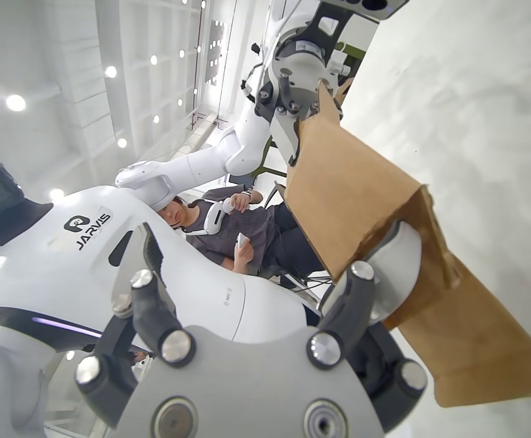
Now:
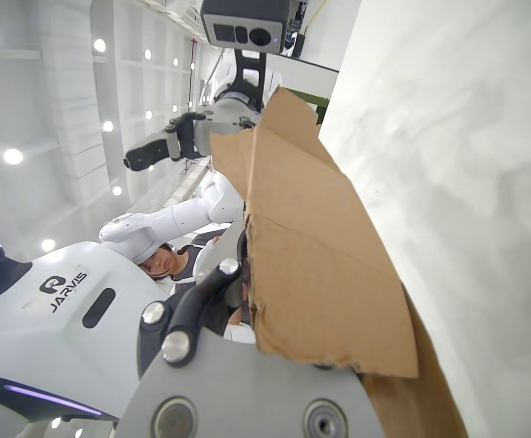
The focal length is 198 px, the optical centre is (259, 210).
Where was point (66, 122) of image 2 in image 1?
[68, 65]
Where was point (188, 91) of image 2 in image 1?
[197, 33]
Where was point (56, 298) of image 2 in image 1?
[82, 237]
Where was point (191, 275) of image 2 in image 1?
[202, 228]
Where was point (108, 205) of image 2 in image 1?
[114, 158]
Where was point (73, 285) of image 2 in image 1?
[97, 225]
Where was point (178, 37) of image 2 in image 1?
out of view
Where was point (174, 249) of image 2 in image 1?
[185, 203]
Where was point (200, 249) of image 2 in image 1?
[211, 204]
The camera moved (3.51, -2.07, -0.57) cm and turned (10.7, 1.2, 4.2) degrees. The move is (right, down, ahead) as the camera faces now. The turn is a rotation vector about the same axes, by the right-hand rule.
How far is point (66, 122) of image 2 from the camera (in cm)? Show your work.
In image 1: (68, 65)
Lens distortion: too large to triangulate
Depth by eye ~ 371.1 cm
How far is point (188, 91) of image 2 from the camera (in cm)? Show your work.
In image 1: (197, 33)
Lens distortion: too large to triangulate
Depth by eye ~ 674.8 cm
